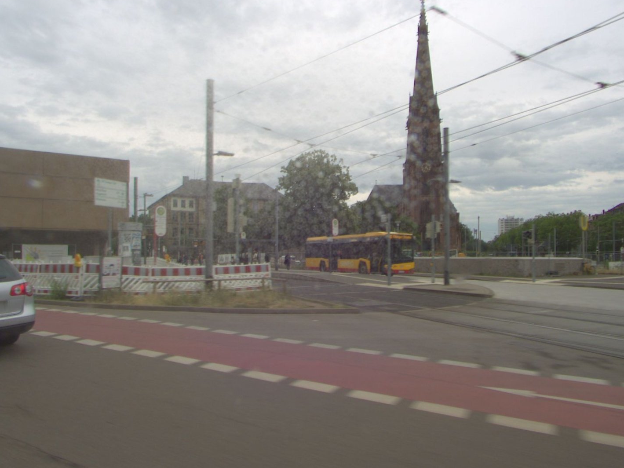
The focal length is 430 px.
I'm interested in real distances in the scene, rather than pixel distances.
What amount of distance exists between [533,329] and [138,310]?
29.3 ft

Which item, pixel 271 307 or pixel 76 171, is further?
pixel 76 171

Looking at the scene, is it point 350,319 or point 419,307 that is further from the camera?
point 419,307

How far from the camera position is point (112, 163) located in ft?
94.5

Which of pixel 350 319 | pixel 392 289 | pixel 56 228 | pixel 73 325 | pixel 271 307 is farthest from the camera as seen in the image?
pixel 56 228

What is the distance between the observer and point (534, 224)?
27241 mm

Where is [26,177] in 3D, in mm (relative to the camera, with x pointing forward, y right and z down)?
(26407, -17673, -3372)

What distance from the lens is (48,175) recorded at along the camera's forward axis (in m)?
27.0

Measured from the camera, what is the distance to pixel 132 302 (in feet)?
38.0

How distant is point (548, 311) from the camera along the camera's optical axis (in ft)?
39.6

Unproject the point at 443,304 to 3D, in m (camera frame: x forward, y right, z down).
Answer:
(13.74, 4.16, 2.16)

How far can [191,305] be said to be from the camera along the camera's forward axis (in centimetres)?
1124

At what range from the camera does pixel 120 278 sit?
12536 millimetres

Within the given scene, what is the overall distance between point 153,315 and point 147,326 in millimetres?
1555

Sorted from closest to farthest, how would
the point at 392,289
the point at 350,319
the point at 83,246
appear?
the point at 350,319 < the point at 392,289 < the point at 83,246

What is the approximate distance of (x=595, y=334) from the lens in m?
8.59

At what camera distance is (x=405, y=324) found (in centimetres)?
920

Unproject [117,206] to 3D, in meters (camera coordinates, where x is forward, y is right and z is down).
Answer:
(12.56, -5.71, -0.78)

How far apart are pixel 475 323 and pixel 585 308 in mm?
5221

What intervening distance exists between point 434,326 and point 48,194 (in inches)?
1044

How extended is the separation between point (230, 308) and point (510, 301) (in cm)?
974

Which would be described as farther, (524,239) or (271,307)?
(524,239)

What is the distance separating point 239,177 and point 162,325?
34.5ft
